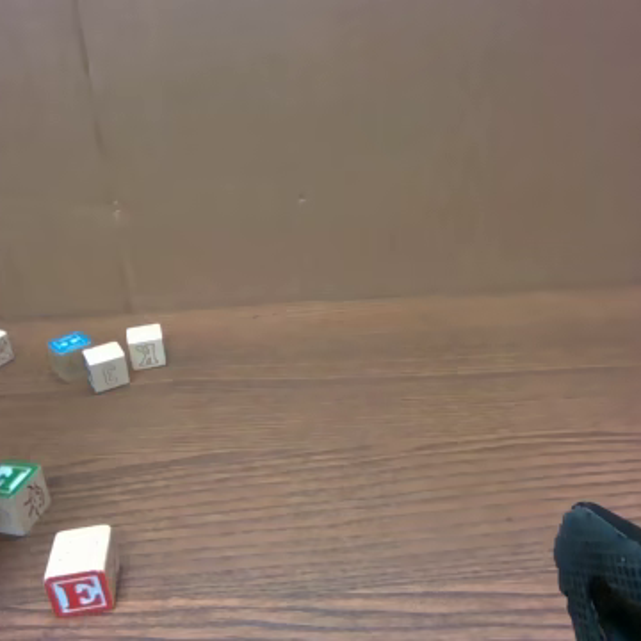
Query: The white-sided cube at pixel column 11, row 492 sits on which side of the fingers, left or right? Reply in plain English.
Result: For alignment with the white-sided cube at pixel column 11, row 492, the direction of travel is left.
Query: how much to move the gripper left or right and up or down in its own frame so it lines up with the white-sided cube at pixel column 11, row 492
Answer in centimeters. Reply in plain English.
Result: The in-plane displacement from the gripper axis to the white-sided cube at pixel column 11, row 492 amounts to 16.0 cm to the left and 16.3 cm down.
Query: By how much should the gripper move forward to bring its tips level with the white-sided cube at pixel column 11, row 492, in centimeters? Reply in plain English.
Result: The approach-axis offset between the TCP and the white-sided cube at pixel column 11, row 492 is 19.3 cm.
